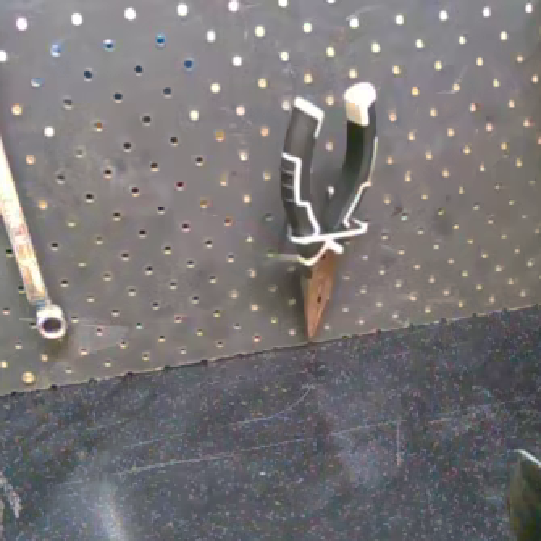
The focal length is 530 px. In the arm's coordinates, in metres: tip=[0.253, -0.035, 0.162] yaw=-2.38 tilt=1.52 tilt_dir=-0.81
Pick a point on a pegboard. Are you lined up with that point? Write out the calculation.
Pegboard: pixel (154, 192)
Spot straight below the gripper: below the image
Gap right in the image ≈ -0.070 m
Gap up in the image ≈ 0.235 m
Image right, in the arm's axes = (cos(yaw), sin(yaw)) = (cos(-2.38), sin(-2.38)) = (-0.724, -0.690)
Image up, in the arm's axes = (-sin(yaw), cos(yaw)) = (0.690, -0.724)
Move = gap right · image right + gap up · image up = -0.070 · (-0.724, -0.690) + 0.235 · (0.690, -0.724) = (0.213, -0.122) m
New position = tip + move = (0.253, -0.035) + (0.213, -0.122) = (0.466, -0.157) m
Distance to move = √(0.213² + (-0.122)²) = 0.245 m
Lined up (within 0.02 m)? 0.245 ≥ 0.02, so no
